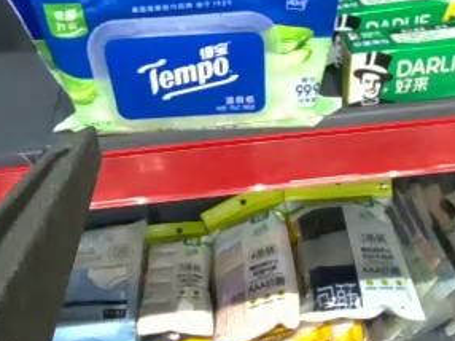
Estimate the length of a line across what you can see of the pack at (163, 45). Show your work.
Real span ≈ 18.9 cm
Endpoints: (39, 52), (331, 37)
Span in the image = √((331 − 39)² + (52 − 37)²) = 292 px
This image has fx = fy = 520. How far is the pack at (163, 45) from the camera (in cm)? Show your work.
Distance from the camera = focal length × real span / span in the image = 520 × 18.9 / 292 = 33.7 cm
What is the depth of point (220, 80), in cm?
34.7
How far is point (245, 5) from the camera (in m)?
0.324
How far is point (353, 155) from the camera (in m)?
0.406
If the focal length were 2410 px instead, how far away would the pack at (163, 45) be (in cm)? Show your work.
Distance from the camera = focal length × real span / span in the image = 2410 × 18.9 / 292 = 156.0 cm
